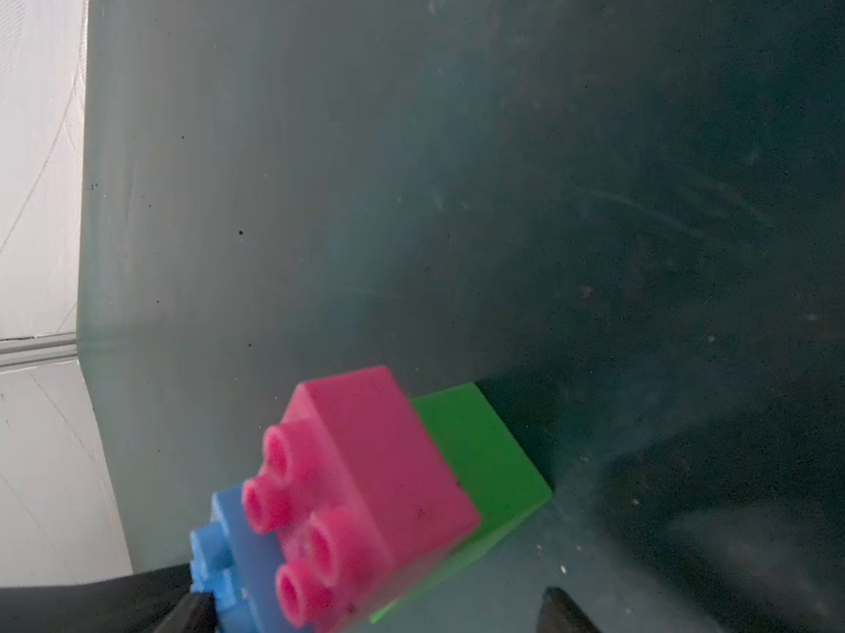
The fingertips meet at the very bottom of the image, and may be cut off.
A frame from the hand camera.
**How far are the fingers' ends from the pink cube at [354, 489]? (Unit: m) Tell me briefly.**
It measures 0.031 m.

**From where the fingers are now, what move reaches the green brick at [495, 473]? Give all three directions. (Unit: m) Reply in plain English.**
Roughly 0.029 m to the right, 0.012 m up and 0.026 m forward.

